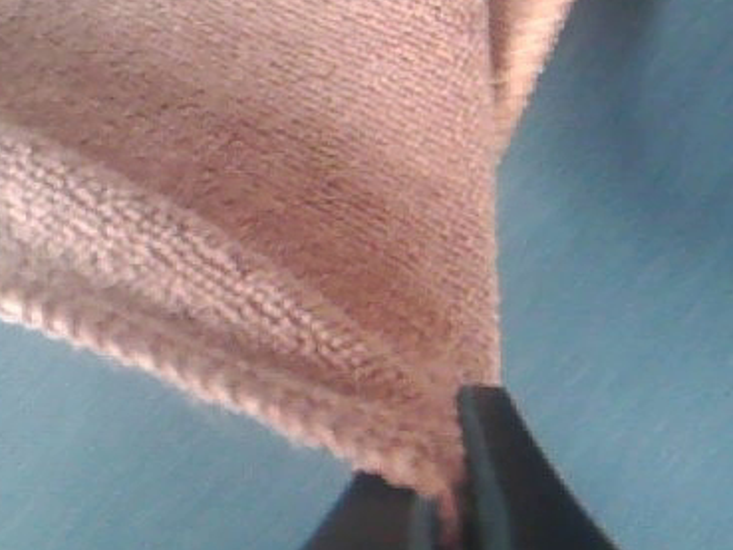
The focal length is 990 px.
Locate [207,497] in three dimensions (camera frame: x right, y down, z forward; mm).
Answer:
(-40, 57, 265)

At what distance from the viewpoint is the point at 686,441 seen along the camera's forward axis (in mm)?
221

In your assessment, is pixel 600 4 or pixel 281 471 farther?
pixel 281 471

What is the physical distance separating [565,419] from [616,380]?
0.02m

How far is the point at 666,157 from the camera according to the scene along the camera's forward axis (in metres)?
0.20

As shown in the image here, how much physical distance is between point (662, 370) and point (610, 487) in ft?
0.11

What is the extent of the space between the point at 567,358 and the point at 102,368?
0.12m

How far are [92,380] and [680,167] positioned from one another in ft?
0.51

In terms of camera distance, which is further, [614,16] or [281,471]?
[281,471]

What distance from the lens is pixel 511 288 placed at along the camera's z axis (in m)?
0.22

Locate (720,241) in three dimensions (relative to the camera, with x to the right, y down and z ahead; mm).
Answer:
(74, -7, 203)

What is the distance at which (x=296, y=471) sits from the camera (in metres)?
0.26

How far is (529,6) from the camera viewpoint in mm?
187

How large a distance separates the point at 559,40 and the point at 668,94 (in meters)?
0.03

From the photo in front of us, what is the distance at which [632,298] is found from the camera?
0.700 feet

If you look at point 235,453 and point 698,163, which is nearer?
point 698,163

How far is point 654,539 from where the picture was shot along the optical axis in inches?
9.12

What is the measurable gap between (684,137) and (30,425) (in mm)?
183

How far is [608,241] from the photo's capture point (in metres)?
0.21

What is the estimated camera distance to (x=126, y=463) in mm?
270

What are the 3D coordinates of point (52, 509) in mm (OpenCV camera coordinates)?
(-84, 62, 282)
